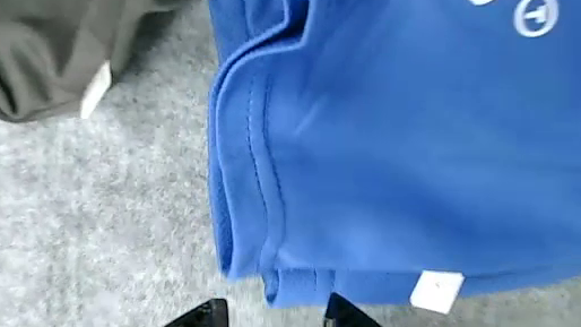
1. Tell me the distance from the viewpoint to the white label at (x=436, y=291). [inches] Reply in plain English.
In this image, the depth of the white label at (x=436, y=291) is roughly 8.0 in.
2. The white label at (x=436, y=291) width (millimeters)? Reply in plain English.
The white label at (x=436, y=291) has a width of 18 mm.
